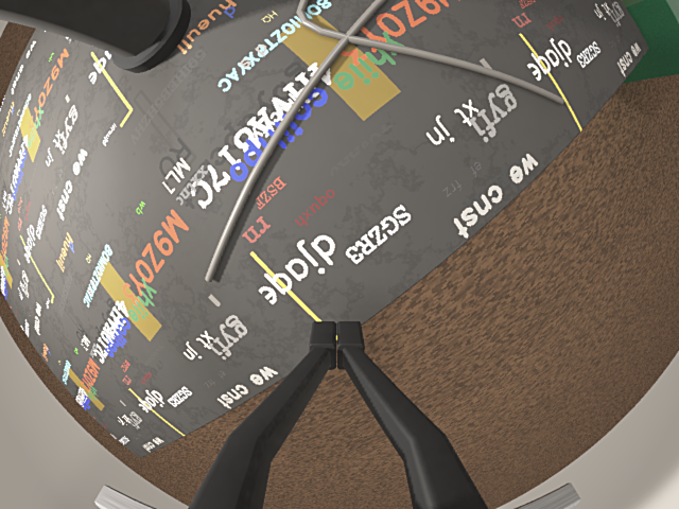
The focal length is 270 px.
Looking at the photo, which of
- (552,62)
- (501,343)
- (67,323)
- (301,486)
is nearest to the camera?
(552,62)

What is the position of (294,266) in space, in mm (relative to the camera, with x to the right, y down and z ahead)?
(-37, 10, 221)

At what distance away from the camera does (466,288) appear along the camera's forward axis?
1.19m

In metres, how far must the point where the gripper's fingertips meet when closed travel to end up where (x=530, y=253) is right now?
1.39

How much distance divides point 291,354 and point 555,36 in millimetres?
418

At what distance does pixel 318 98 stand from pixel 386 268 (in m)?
0.14

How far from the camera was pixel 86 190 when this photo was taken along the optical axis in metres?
0.20

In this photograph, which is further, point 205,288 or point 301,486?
point 301,486

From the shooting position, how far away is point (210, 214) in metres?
0.21

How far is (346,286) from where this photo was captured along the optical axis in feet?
0.74

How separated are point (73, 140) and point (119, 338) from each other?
249 millimetres

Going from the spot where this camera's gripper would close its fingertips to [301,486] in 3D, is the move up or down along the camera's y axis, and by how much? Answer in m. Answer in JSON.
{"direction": "down", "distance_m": 1.998}

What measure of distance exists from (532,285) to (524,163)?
52.13 inches

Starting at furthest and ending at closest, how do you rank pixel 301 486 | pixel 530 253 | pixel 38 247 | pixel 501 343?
pixel 301 486 → pixel 501 343 → pixel 530 253 → pixel 38 247

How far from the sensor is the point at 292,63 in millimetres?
173

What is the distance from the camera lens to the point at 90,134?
185 mm

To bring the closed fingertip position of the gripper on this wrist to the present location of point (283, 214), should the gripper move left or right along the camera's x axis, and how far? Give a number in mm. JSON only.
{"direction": "left", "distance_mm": 42}

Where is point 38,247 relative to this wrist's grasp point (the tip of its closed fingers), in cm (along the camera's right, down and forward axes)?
(-44.3, -4.5, 10.9)

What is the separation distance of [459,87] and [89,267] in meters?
0.42

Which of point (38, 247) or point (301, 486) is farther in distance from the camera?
point (301, 486)

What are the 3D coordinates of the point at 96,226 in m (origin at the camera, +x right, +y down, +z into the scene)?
(-0.267, -0.031, 0.215)

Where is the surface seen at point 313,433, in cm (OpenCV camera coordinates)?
(-16.9, 116.1, 150.9)

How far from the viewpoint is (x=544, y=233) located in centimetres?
109.7

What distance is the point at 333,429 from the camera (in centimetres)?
149.2

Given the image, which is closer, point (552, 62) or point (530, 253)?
point (552, 62)

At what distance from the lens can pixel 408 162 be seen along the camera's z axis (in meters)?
0.19

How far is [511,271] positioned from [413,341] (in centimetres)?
60.6
